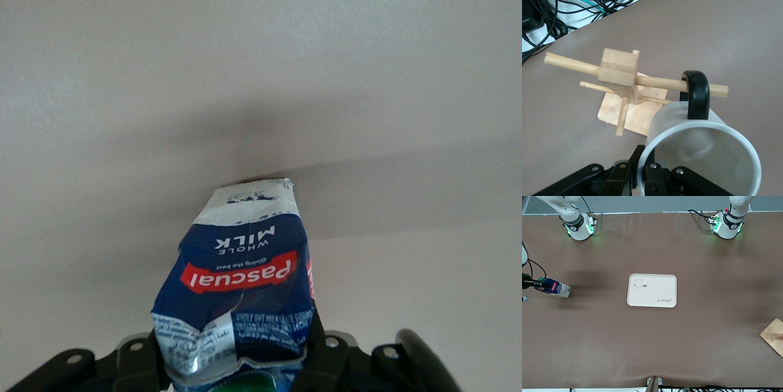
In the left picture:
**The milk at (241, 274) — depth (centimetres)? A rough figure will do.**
13 centimetres

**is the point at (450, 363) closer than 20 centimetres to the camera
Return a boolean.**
false

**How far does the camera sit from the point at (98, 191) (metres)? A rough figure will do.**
0.33 metres

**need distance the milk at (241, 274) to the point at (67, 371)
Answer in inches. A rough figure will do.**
3 inches

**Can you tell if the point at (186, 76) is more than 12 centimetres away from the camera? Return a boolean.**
true

